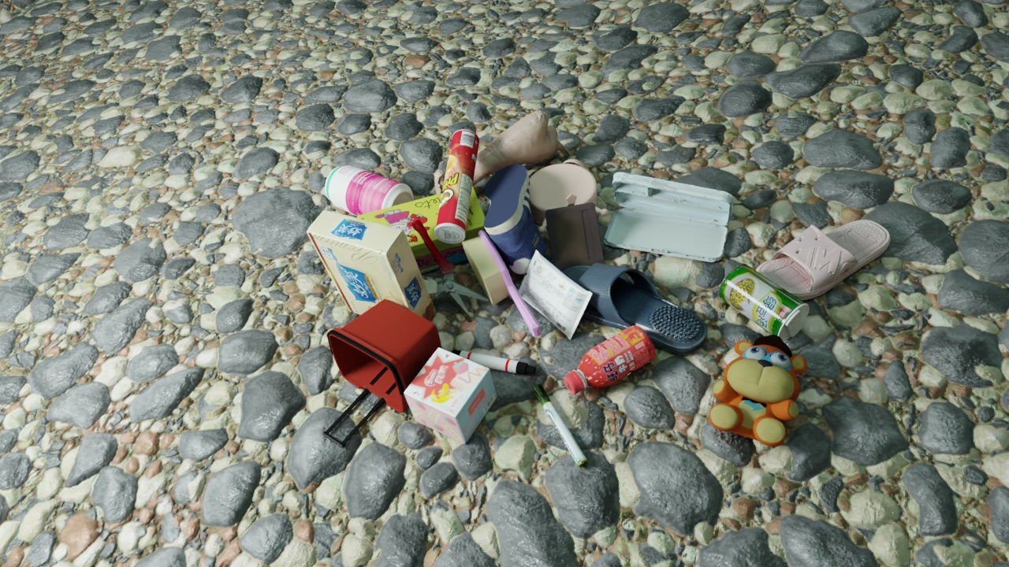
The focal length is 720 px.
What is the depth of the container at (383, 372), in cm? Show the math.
Opposite edges: (429, 321), (326, 436)
Physical size parallel to the image plane ≈ 23.4 cm
Size in the image = √((429 - 326)² + (436 - 321)²) = 154 px
Depth = focal length · physical size / size in the image = 720 · 23.4 / 154 = 109.4 cm
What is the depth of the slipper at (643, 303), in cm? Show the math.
Opposite edges: (562, 271), (706, 333)
Physical size parallel to the image plane ≈ 24.7 cm
Size in the image = √((706 - 562)² + (333 - 271)²) = 157 px
Depth = focal length · physical size / size in the image = 720 · 24.7 / 157 = 113.3 cm
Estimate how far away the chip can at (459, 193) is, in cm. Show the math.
Opposite edges: (465, 129), (448, 243)
Physical size parallel to the image plane ≈ 20.1 cm
Size in the image = √((465 - 448)² + (243 - 129)²) = 115 px
Depth = focal length · physical size / size in the image = 720 · 20.1 / 115 = 125.8 cm
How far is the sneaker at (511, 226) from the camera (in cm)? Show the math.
Opposite edges: (499, 171), (524, 274)
Physical size parallel to the image plane ≈ 18.7 cm
Size in the image = √((524 - 499)² + (274 - 171)²) = 106 px
Depth = focal length · physical size / size in the image = 720 · 18.7 / 106 = 127.0 cm
